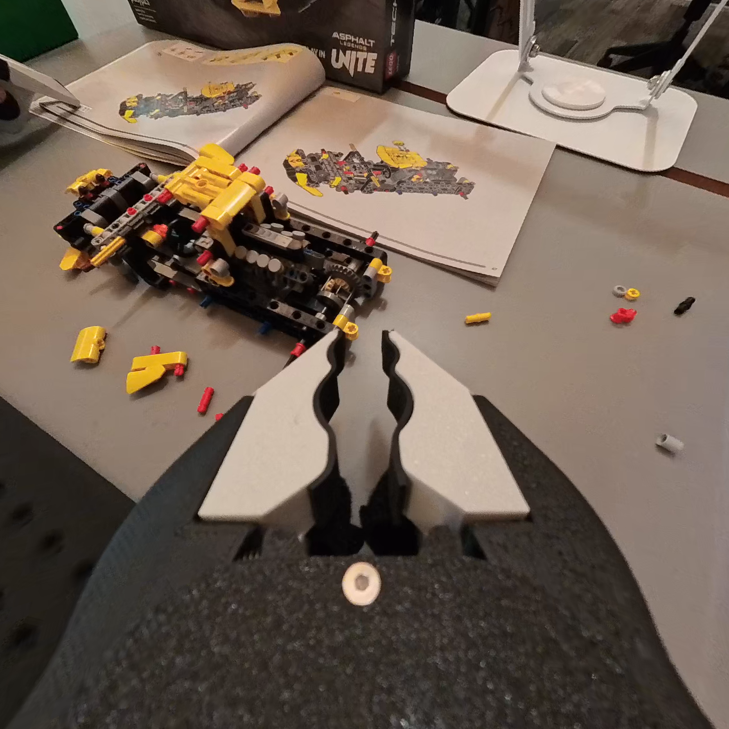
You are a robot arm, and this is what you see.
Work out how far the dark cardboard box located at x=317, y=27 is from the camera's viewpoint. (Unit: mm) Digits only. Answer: 331
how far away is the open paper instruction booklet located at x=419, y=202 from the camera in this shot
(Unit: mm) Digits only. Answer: 265
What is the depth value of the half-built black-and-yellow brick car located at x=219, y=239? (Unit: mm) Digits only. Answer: 181
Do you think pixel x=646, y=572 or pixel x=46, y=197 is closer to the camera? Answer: pixel x=646, y=572
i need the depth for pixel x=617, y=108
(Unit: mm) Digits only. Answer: 322
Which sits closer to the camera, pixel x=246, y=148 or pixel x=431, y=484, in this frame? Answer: pixel x=431, y=484
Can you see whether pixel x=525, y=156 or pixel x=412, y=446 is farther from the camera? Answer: pixel x=525, y=156
